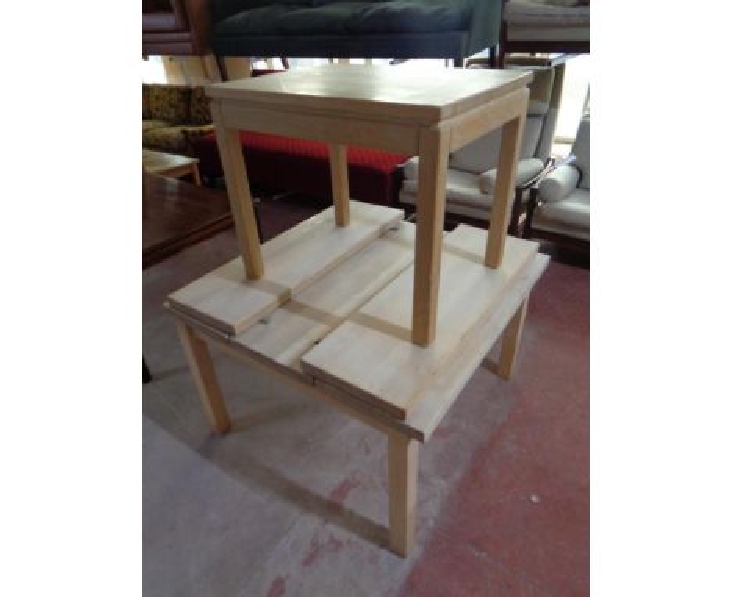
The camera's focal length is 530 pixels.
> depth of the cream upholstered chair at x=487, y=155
~2.76 meters
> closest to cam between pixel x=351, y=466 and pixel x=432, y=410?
Pixel x=432, y=410
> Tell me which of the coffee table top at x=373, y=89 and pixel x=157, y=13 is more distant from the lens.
Pixel x=157, y=13
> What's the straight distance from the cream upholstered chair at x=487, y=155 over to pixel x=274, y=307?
~1.85 meters
